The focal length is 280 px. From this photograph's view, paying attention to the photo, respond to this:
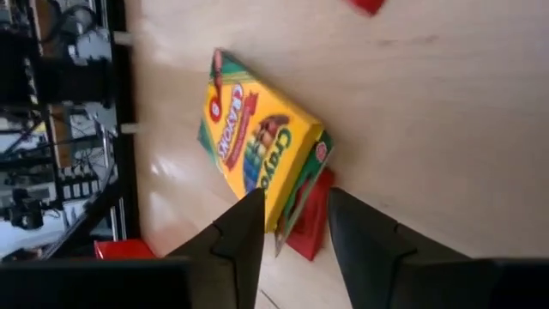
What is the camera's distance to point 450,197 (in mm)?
97

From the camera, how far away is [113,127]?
34.5cm

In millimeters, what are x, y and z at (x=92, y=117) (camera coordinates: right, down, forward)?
(-285, -56, 435)

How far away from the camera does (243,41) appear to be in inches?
6.73

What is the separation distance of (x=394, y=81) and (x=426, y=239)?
2.50 inches

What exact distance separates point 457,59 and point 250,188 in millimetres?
113

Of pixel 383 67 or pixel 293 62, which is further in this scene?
pixel 293 62

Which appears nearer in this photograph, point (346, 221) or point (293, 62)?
point (346, 221)

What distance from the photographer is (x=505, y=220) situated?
0.285 ft

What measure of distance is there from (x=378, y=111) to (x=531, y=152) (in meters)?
0.049

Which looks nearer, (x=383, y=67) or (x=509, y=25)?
(x=509, y=25)

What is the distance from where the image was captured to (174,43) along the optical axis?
24.2 centimetres

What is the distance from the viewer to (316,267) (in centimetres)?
15.2

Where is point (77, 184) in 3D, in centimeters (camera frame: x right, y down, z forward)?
(-109.8, 17.5, 154.9)

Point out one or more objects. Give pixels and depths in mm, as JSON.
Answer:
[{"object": "small red block", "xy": [310, 225], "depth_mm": 143}]

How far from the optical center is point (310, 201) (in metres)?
0.140

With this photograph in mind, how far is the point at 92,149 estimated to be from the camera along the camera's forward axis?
155.2 cm

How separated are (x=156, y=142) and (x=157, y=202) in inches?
3.02
